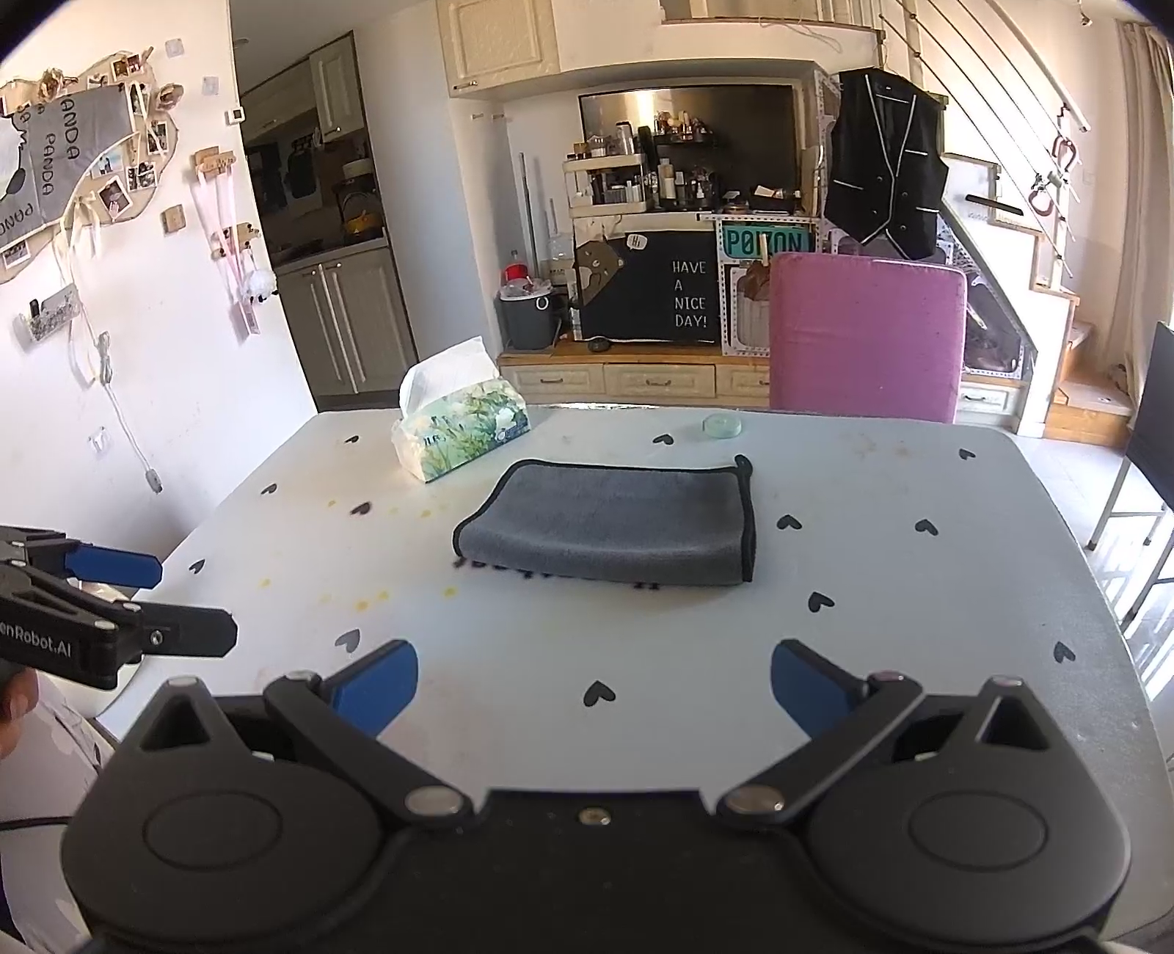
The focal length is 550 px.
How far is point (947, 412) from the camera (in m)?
1.75
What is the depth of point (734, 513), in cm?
54.3
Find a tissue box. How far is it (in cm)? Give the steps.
Position in the image: (462, 425)
Endpoints: (399, 457), (520, 396)
Size in pixels = √((520 - 399)² + (457 - 396)²) = 136 px
Actual size ≈ 18.2 cm
Distance from the camera = focal length · actual size / size in pixels = 550 · 18.2 / 136 = 73.6 cm
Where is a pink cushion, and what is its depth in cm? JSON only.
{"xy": [866, 336], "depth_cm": 168.7}
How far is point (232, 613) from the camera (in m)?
0.52
